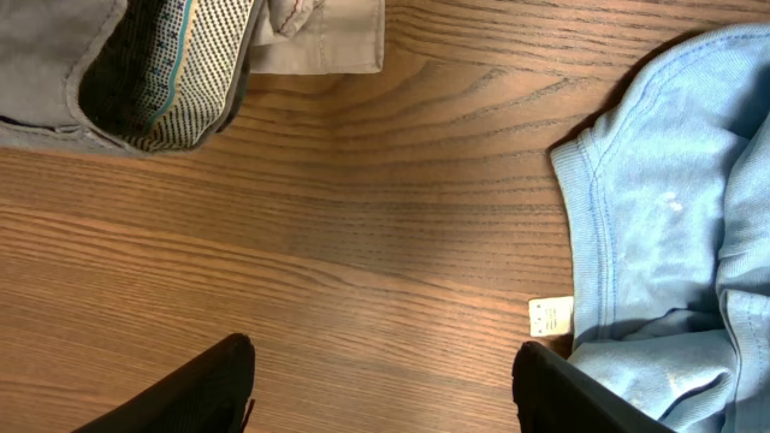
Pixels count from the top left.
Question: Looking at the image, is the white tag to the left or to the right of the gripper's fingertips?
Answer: right

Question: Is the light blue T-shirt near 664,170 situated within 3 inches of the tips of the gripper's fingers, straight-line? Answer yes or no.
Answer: no

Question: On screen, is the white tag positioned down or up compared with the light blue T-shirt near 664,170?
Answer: down

